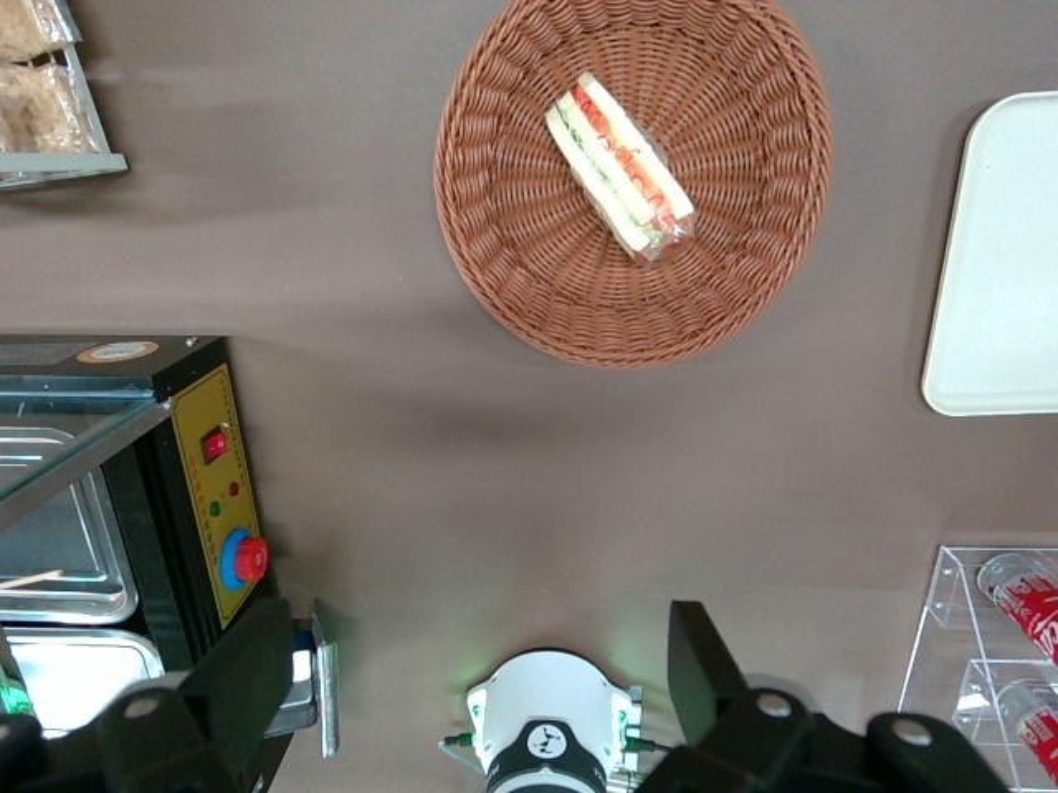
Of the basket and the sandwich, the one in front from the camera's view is the sandwich.
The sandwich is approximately 5.1 cm in width.
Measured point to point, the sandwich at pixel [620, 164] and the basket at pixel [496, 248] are 13.5 cm apart.
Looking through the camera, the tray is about 53.8 cm away.
